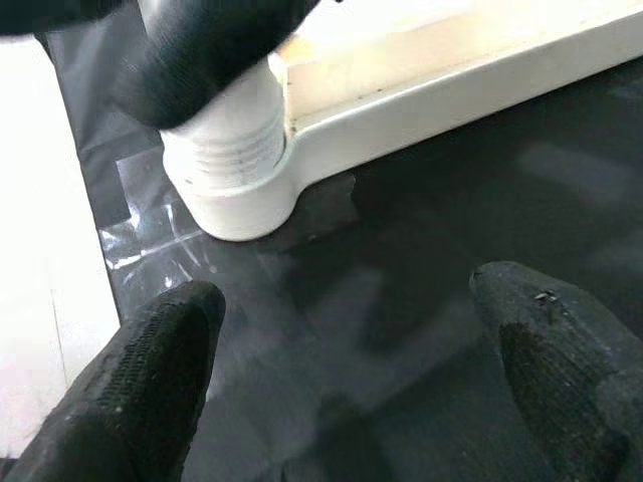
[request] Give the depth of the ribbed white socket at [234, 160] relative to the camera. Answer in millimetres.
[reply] 170 millimetres
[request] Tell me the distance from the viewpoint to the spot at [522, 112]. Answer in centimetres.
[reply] 25.0 centimetres
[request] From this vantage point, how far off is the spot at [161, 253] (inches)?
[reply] 8.1 inches
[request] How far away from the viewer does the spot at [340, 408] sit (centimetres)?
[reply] 15.8 centimetres
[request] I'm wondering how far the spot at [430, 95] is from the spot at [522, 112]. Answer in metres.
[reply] 0.069 metres
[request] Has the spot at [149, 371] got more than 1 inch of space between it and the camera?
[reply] yes
